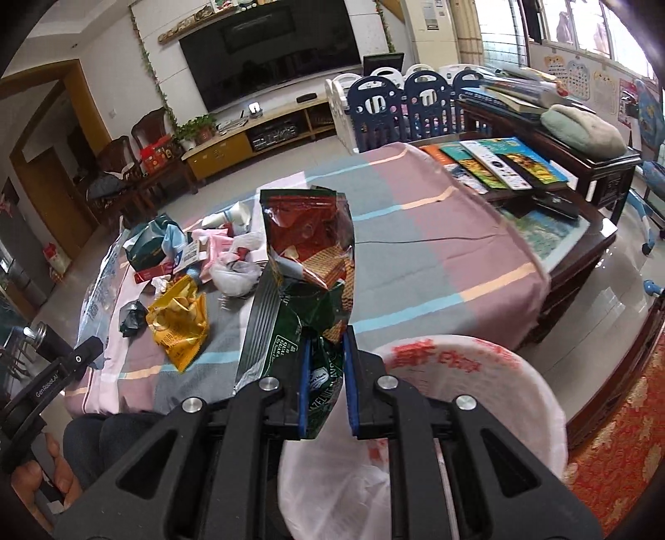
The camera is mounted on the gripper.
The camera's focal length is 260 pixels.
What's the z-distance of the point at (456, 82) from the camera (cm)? 123.3
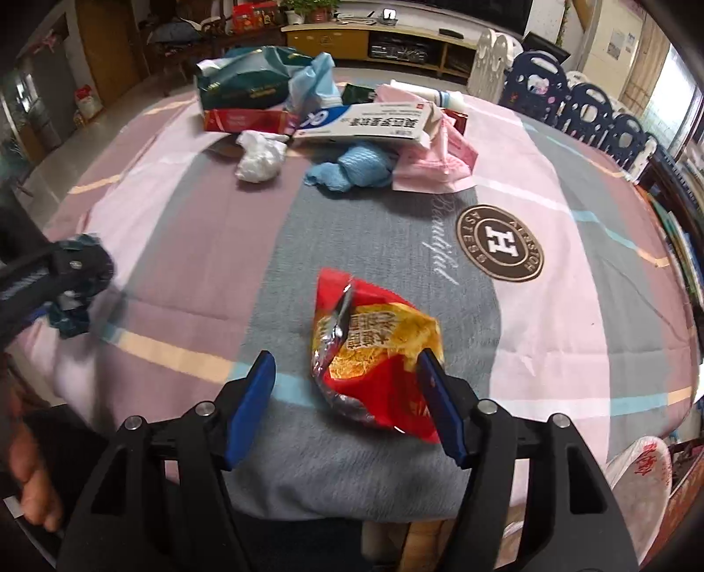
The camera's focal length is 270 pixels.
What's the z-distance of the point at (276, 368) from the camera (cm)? 14.3
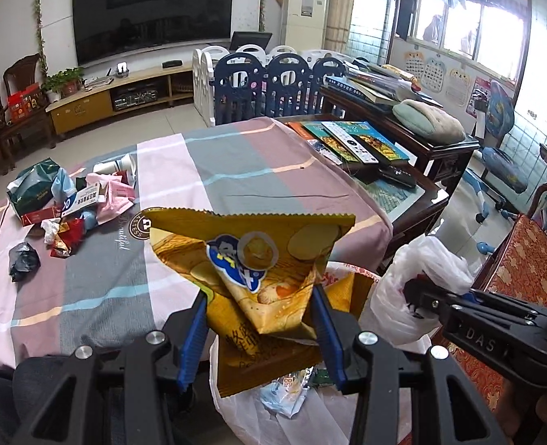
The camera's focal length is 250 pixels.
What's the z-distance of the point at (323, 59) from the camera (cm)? 162.5
